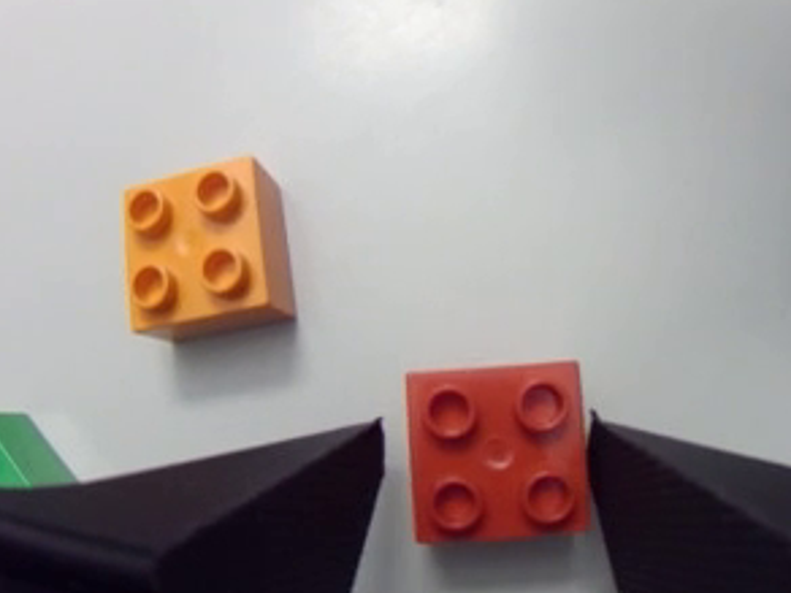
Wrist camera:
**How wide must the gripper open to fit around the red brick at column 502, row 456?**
35 mm

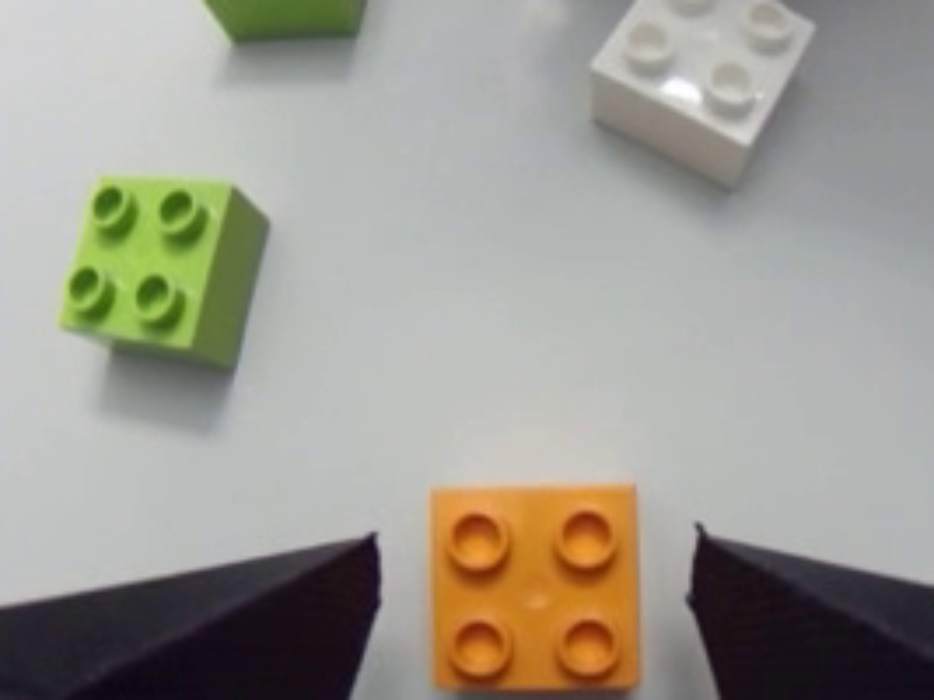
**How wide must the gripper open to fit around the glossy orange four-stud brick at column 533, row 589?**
31 mm

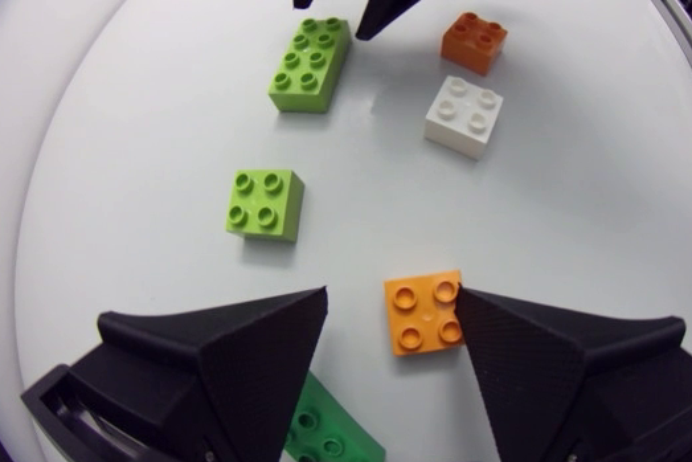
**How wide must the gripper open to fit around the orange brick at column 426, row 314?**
27 mm

